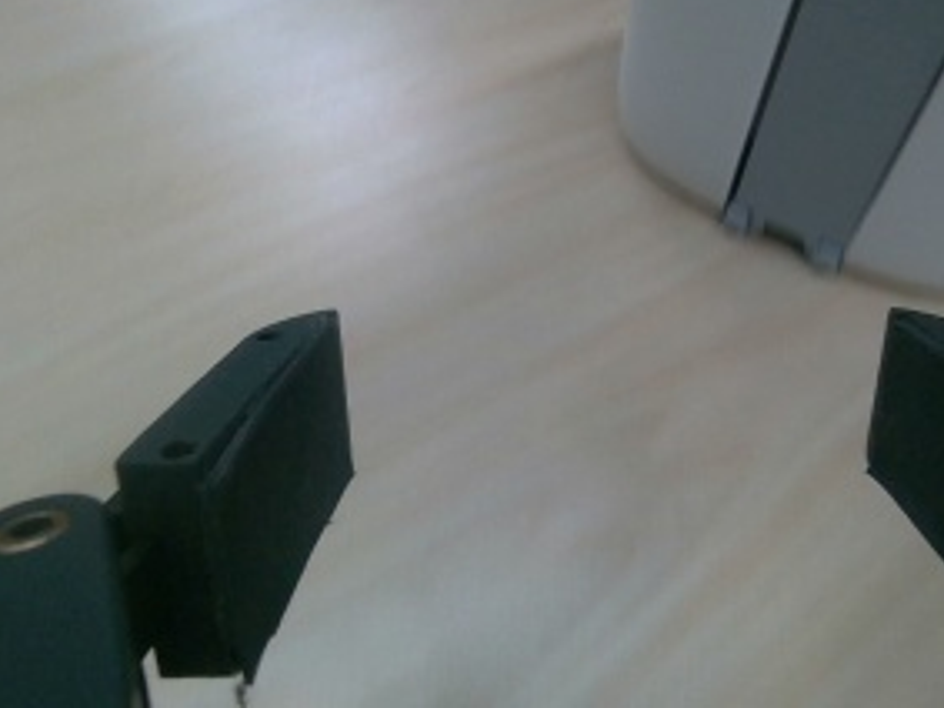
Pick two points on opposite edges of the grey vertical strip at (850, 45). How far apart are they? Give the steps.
True size ~ 3.9 cm
Edge pixels: (799, 18), (932, 89)
Size in pixels = sqrt((932 - 799)**2 + (89 - 18)**2) = 151 px
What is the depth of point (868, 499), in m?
0.184
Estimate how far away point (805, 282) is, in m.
0.231
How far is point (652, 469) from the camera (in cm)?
18.6
